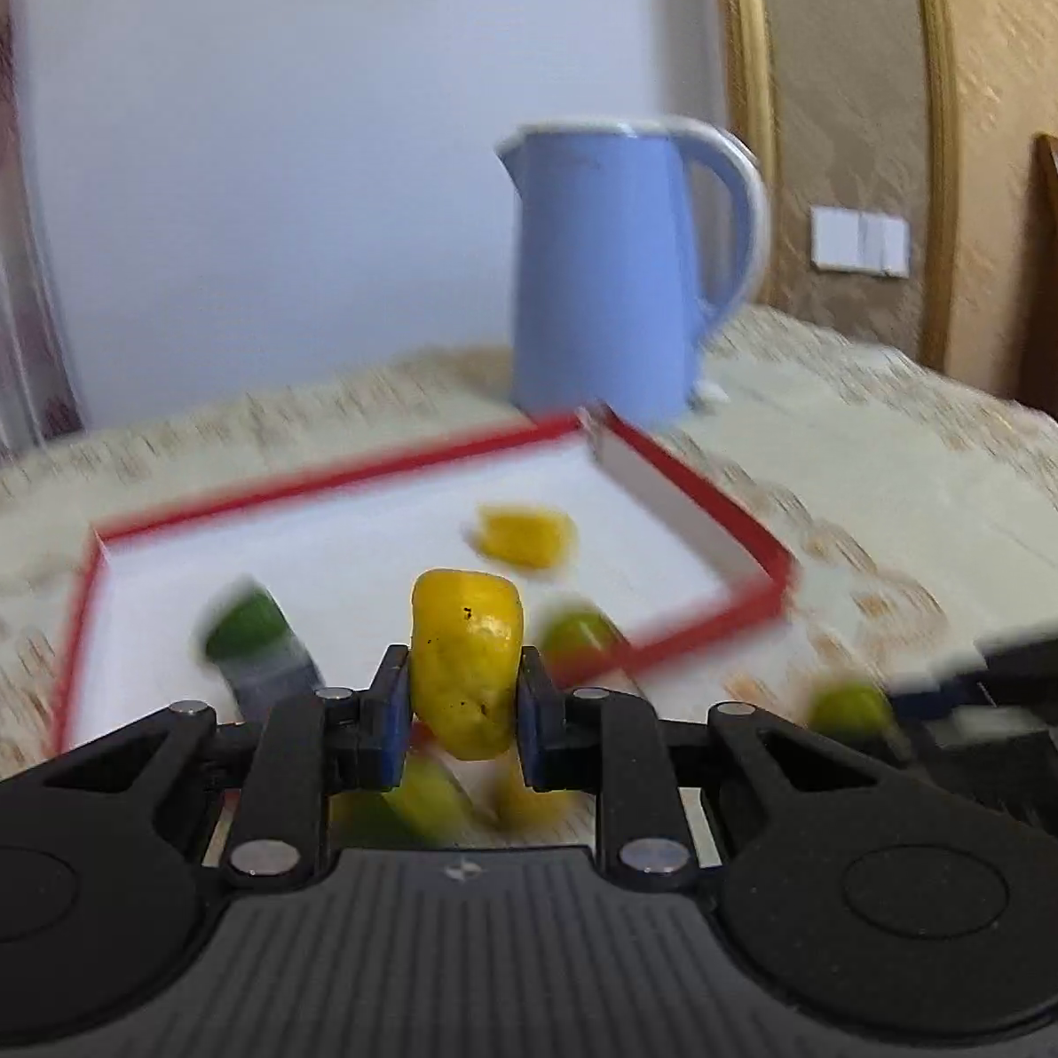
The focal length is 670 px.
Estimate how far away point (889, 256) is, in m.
0.83
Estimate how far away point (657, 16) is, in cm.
79.1
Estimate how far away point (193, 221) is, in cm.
104.0
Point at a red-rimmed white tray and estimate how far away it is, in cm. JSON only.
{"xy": [671, 558], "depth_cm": 33.5}
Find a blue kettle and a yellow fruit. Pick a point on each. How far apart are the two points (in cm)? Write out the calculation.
Blue kettle: pixel (617, 314), depth: about 46.3 cm
Yellow fruit: pixel (464, 655), depth: about 13.4 cm
Gap in the image plane: about 20.2 cm
Depth gap = 46.3 - 13.4 = 32.9 cm
Straight-line distance = sqrt(gap in the image plane^2 + depth gap^2) = sqrt(20.2^2 + 32.9^2) = 38.6 cm
